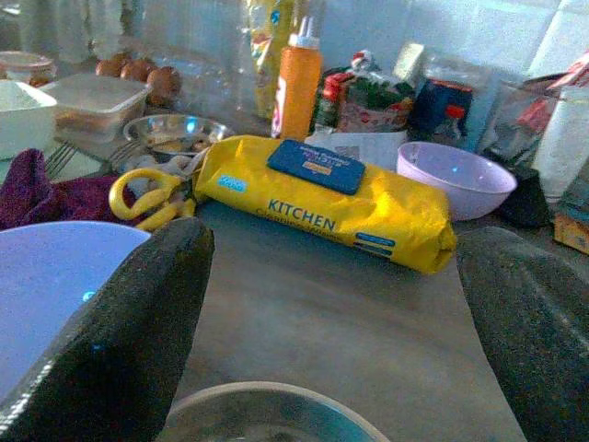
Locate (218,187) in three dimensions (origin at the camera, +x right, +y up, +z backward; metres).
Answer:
(-0.069, 0.026, -0.344)

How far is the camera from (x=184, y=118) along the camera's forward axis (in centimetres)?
51.2

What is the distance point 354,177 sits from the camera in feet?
1.18

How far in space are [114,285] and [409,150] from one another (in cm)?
46.7

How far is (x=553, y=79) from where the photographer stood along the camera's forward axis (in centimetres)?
47.4

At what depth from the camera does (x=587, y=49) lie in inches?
18.92

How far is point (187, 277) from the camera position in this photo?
0.08 metres

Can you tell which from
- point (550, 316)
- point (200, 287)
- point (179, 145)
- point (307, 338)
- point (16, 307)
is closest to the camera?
point (550, 316)

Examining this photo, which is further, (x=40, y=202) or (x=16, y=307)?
(x=40, y=202)

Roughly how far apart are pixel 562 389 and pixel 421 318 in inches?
9.68

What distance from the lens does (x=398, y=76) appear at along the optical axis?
0.51m

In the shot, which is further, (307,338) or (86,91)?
(86,91)

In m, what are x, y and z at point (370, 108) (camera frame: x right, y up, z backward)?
(0.098, 0.136, -0.473)

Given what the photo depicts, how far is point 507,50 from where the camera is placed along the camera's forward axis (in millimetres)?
525

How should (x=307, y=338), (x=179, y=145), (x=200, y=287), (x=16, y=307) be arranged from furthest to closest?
(x=179, y=145) → (x=307, y=338) → (x=16, y=307) → (x=200, y=287)

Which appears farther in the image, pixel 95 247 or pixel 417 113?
pixel 417 113

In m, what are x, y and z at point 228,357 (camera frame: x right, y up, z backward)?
(-0.041, -0.090, -0.236)

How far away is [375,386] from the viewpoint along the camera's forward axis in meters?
0.23

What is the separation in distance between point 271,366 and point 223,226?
154 millimetres

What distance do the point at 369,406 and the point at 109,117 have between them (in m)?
0.43

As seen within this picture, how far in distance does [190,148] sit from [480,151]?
0.40 meters

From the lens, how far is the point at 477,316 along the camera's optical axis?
87 mm

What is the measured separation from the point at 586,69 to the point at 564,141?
94 millimetres
